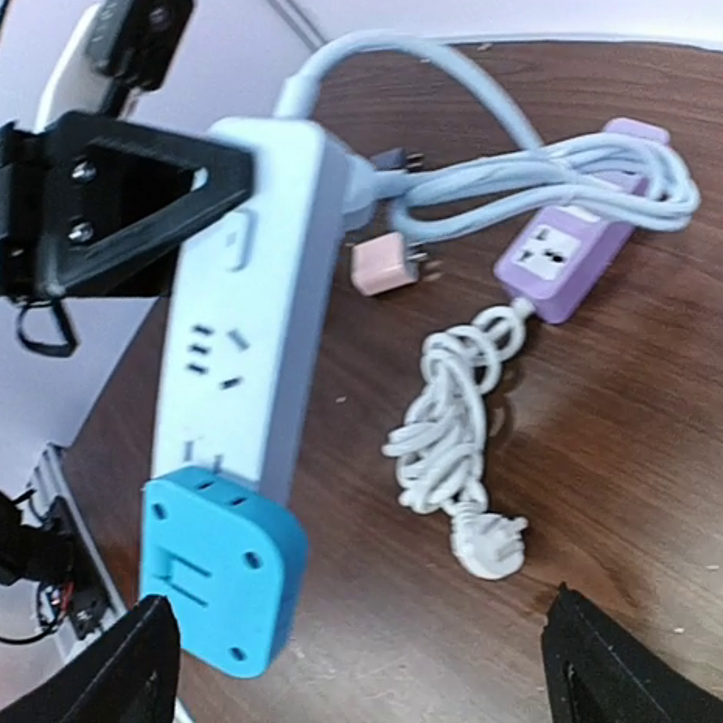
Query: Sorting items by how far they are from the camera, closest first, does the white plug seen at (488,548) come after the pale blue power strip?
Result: yes
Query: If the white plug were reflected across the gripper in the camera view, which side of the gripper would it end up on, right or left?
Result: left
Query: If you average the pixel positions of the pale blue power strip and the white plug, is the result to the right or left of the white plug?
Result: left
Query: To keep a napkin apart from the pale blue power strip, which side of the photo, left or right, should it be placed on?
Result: right
